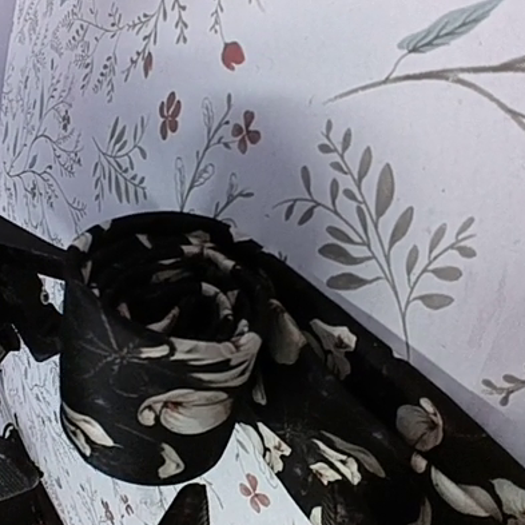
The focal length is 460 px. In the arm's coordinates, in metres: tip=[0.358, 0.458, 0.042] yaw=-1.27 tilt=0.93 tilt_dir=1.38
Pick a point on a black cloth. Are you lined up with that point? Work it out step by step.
Black cloth: pixel (350, 414)
Spot straight below the gripper: (323, 468)
Gap right in the picture ≈ 0.010 m
Gap up in the picture ≈ 0.018 m
Picture right, in the arm's axes = (cos(yaw), sin(yaw)) = (cos(-1.27), sin(-1.27)) = (0.296, -0.955)
Picture up, in the arm's axes = (-sin(yaw), cos(yaw)) = (0.955, 0.296)
Move = gap right × picture right + gap up × picture up = 0.010 × (0.296, -0.955) + 0.018 × (0.955, 0.296) = (0.020, -0.004) m
Goal = tip + move = (0.358, 0.458) + (0.020, -0.004) = (0.378, 0.454) m
Distance to move = √(0.020² + (-0.004)²) = 0.02040 m
Lined up (within 0.02 m)? 0.02040 ≥ 0.02, so no
